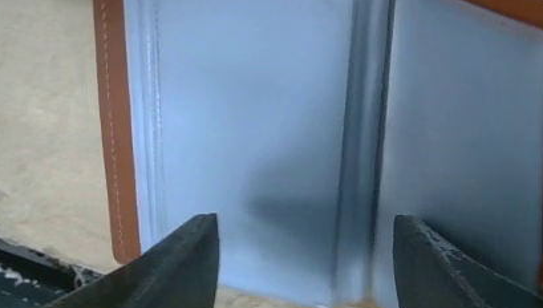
How far is the point at 101,118 from where the picture was taken? [centimeters]
=> 18.8cm.
What's the range from the camera to the point at 296,19? [centimeters]
=> 14.0cm.
Estimate the real-world distance between the point at 37,8 and the point at 7,163. [centimeters]
=> 5.9cm.
Between the point at 323,0 and the point at 7,163, which is at greater depth?
=> The point at 7,163.
Pick the nearer of the point at 37,8 and the point at 302,43.
=> The point at 302,43.
does the point at 284,246 exceed 8cm in distance from the camera
(Y/N)
=> Y.
Please compute the straight-line distance between the point at 302,43 and the point at 284,246. [centimeters]
=> 5.7cm.
